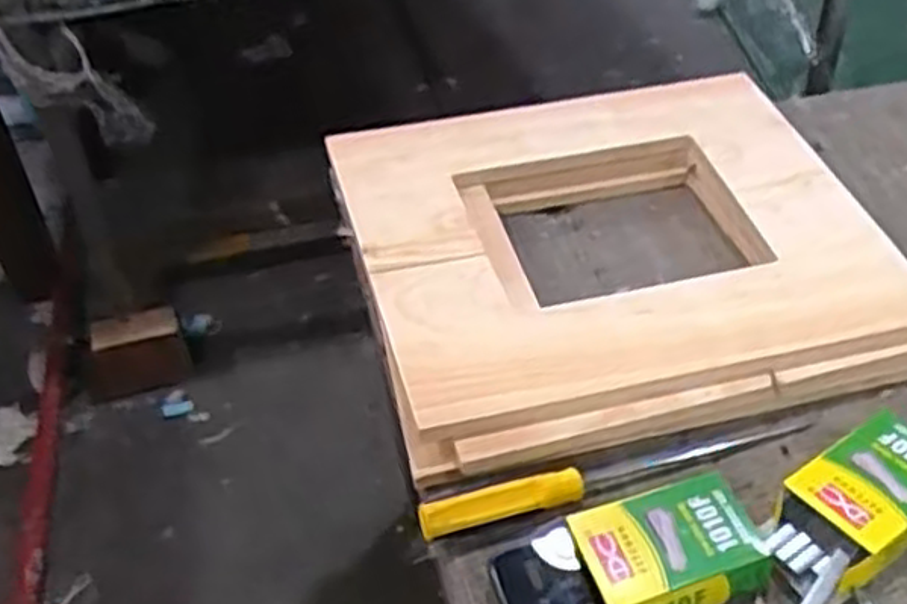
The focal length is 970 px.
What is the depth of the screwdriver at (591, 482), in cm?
67.7
